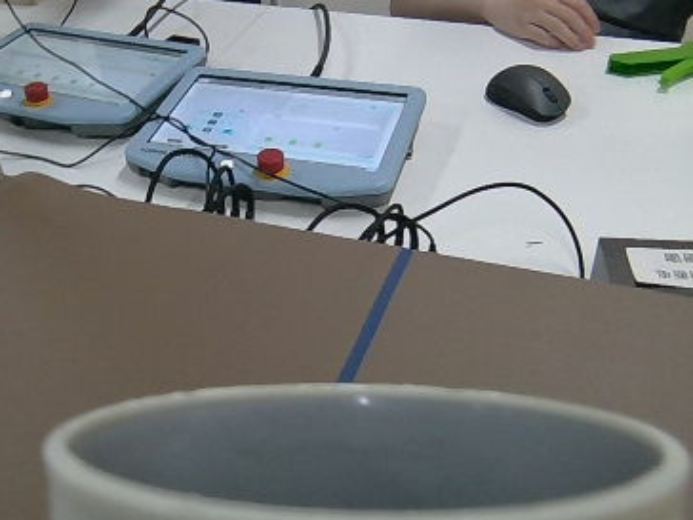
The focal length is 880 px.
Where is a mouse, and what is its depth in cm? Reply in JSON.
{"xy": [526, 90], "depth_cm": 103.6}
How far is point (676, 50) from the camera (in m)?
1.118
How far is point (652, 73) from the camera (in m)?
1.106
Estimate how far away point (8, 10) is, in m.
1.381
